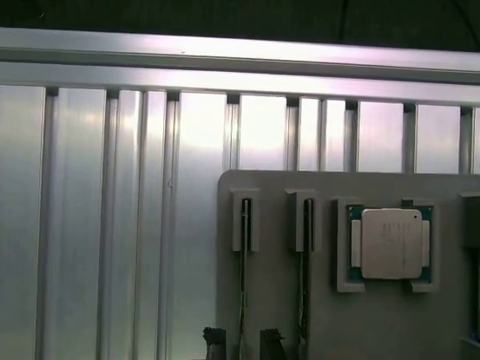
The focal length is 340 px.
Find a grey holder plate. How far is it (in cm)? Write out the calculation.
Pixel: (394, 330)
Edges: (218, 282), (475, 294)
Size in the image = sqrt((475 - 218)**2 + (294 - 282)**2) = 257 px
Physical size ~ 16.9 cm
Distance = focal length * physical size / size in the image = 340 * 16.9 / 257 = 22.4 cm
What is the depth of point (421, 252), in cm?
20.7
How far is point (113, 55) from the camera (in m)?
0.224
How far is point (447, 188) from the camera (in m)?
0.222
